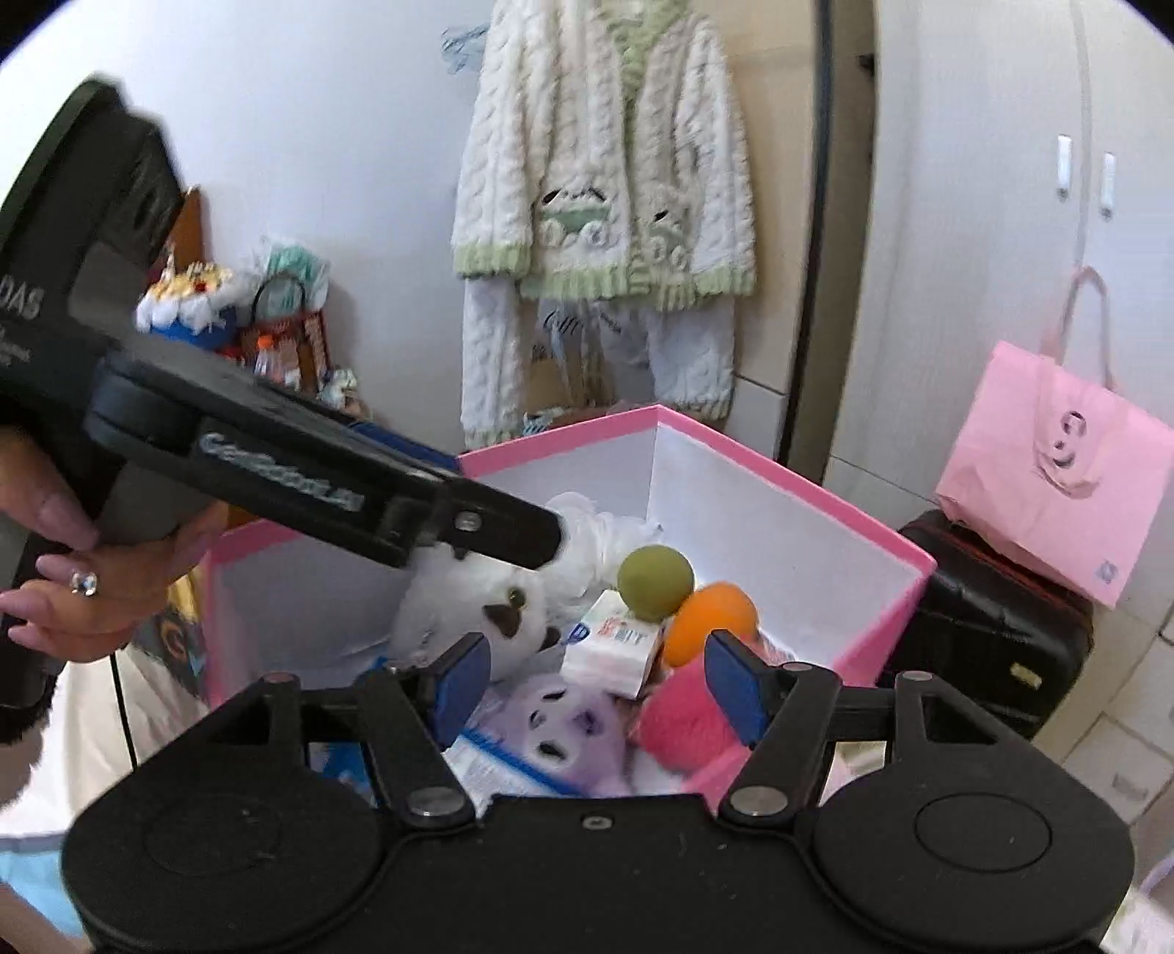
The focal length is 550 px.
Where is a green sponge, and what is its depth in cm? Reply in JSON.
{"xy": [654, 581], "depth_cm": 28.7}
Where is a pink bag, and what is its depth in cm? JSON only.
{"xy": [1057, 468], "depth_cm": 51.0}
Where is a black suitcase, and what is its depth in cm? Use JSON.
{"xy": [1004, 634], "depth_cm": 53.6}
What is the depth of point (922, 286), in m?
0.669
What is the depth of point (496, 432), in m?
0.980
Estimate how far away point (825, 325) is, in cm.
100.3
